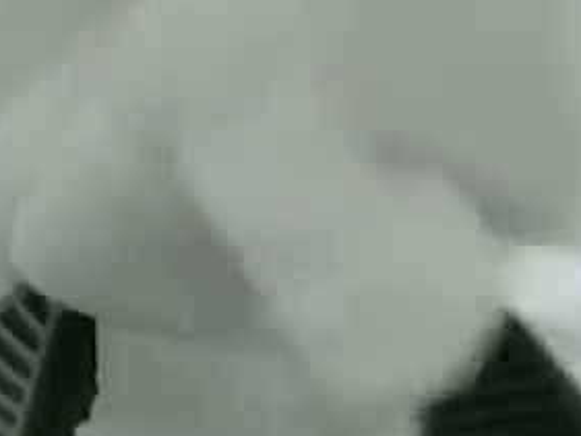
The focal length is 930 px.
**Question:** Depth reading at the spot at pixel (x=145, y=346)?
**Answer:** 14.5 cm

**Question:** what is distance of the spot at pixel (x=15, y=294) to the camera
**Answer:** 13.1 cm

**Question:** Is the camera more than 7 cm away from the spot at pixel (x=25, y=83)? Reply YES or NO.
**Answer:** YES

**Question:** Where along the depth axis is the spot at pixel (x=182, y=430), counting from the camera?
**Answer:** 15.3 cm

